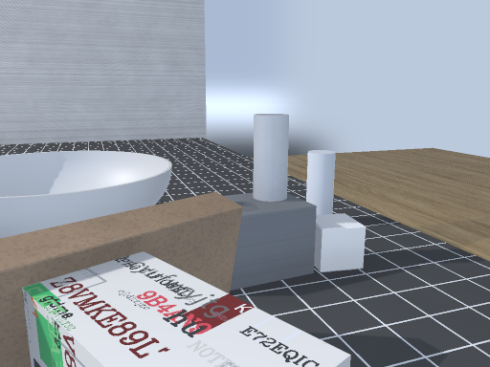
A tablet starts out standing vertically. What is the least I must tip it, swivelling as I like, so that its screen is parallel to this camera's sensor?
13 degrees
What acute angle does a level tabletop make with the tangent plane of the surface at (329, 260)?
90 degrees
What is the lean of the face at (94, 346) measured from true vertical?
90 degrees
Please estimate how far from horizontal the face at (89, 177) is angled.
53 degrees
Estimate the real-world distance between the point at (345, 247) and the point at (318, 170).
0.117 m
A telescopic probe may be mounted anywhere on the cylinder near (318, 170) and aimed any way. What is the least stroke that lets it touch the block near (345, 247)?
0.070 m
